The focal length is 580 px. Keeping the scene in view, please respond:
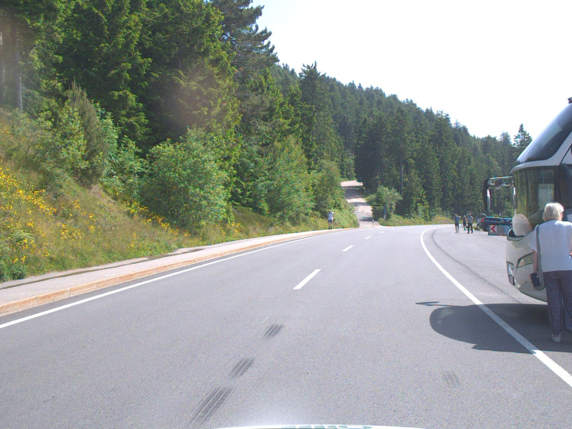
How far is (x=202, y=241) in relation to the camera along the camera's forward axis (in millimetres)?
26332

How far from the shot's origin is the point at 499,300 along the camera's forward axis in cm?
1035

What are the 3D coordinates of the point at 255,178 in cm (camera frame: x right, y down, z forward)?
(-234, -259, 4430)

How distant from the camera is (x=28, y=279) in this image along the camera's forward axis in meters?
12.8

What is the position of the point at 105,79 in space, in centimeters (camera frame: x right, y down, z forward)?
(-996, -711, 3201)

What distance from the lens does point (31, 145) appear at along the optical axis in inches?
868

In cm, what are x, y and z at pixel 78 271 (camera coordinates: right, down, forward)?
(-519, 135, 1458)

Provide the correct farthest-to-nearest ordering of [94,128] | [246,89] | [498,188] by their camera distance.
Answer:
[246,89] → [94,128] → [498,188]

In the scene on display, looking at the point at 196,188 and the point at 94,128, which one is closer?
the point at 94,128

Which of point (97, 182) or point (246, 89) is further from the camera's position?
point (246, 89)

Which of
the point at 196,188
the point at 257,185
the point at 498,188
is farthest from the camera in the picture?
the point at 257,185

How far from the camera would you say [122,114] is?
30790mm

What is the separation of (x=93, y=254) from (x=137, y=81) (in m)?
18.2

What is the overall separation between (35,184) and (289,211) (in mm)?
30457

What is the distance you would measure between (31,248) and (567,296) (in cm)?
1155

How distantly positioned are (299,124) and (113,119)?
117 ft

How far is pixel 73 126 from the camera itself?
66.7 ft

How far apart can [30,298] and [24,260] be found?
3973 millimetres

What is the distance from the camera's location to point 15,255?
12938 millimetres

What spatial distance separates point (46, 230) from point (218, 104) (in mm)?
19353

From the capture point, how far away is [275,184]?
4632cm

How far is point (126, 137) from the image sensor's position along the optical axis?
28371mm

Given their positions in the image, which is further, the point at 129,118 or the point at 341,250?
the point at 129,118
